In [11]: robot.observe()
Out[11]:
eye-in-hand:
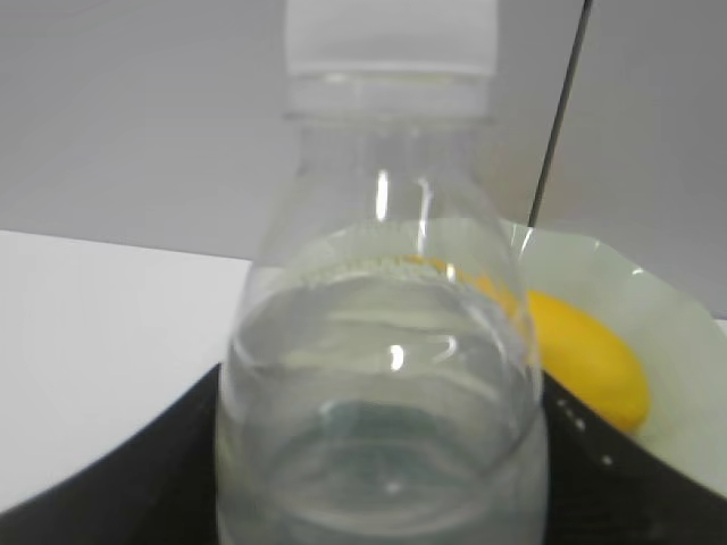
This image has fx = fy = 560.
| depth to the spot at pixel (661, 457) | 21.4 cm |
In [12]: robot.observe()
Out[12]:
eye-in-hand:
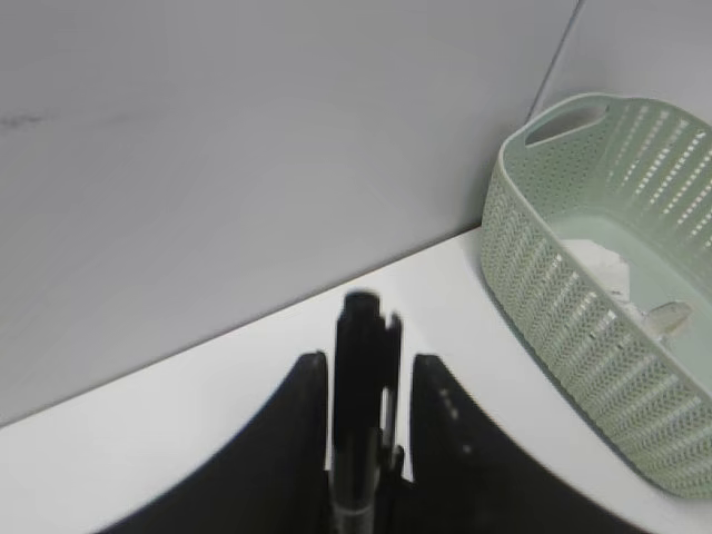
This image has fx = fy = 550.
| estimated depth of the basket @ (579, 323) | 24.8 cm |
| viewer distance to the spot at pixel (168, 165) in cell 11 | 37.0 cm |
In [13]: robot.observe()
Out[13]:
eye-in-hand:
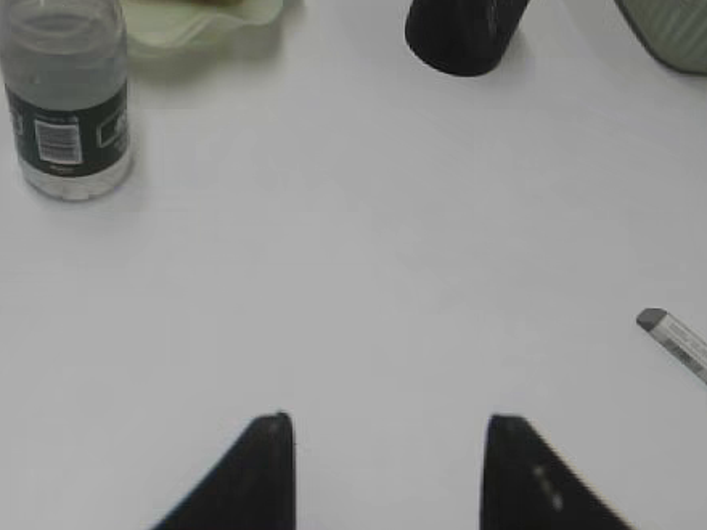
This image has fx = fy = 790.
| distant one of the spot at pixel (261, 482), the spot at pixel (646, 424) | the spot at pixel (646, 424) |
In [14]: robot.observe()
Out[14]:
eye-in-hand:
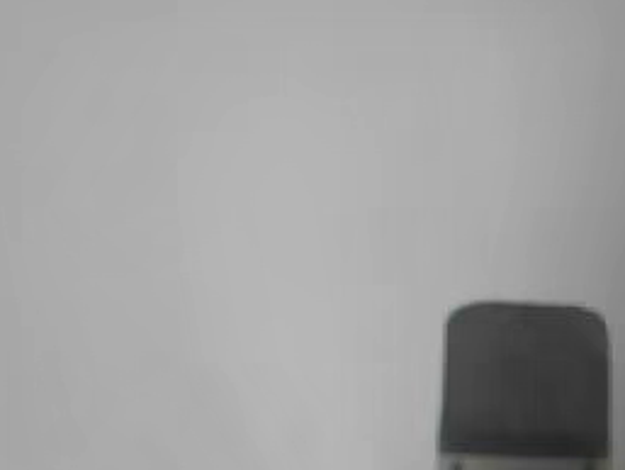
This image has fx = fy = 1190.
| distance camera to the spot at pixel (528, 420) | 10.6 cm |
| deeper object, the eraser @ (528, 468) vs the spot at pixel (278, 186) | the spot at pixel (278, 186) |
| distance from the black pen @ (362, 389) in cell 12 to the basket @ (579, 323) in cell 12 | 17.0 cm |
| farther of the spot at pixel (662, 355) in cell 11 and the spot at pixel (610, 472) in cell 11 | the spot at pixel (662, 355) in cell 11 |
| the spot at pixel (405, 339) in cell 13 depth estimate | 44.5 cm |
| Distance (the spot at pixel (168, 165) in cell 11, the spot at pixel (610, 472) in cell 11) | 34.6 cm |
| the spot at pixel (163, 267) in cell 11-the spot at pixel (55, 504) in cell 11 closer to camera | the spot at pixel (55, 504) in cell 11 |
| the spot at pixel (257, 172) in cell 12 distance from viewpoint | 22.0 cm |
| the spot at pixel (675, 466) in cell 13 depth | 43.7 cm |
